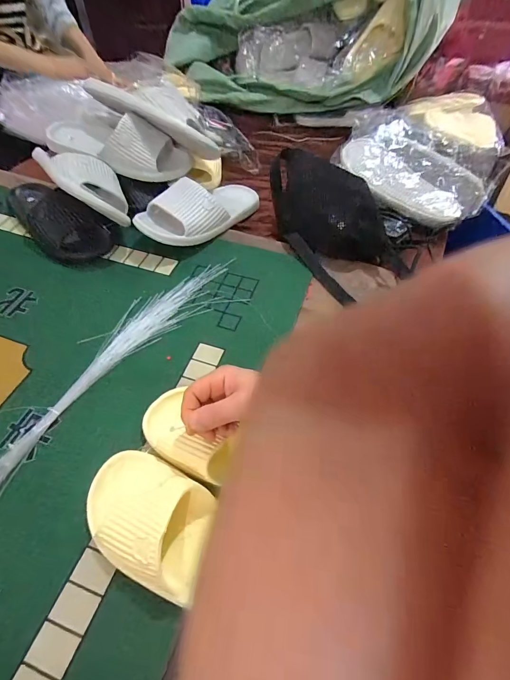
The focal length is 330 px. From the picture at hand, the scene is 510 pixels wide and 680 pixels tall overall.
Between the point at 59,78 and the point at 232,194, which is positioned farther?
the point at 59,78

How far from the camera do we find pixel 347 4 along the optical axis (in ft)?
3.29

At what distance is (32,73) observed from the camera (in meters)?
0.92

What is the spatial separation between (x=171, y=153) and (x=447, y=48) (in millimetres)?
1182

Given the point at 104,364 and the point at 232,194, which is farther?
the point at 232,194

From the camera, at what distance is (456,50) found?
1178mm

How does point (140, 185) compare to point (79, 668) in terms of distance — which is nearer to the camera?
point (79, 668)

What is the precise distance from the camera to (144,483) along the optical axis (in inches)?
13.64

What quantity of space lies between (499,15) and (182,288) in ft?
5.08

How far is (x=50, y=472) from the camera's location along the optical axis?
0.41m

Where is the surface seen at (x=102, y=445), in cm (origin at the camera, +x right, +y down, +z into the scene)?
(-20.1, 13.8, 44.0)

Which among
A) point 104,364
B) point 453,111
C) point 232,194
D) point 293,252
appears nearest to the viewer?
point 104,364

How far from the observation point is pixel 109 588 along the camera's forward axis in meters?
0.34

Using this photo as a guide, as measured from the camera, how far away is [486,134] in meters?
1.09

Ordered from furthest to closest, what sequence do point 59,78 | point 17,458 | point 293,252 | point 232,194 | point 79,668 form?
point 59,78
point 232,194
point 293,252
point 17,458
point 79,668

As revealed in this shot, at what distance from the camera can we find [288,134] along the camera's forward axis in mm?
992

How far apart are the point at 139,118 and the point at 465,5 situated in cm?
124.5

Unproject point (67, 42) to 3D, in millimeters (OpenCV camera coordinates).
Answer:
(-638, -1016, 1140)

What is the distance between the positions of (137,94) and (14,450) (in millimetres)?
602

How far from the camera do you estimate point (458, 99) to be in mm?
1067

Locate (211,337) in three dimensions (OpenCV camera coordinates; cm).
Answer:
(-6.7, -0.3, 51.8)

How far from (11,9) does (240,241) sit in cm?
111.4

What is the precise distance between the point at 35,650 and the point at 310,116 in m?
1.29
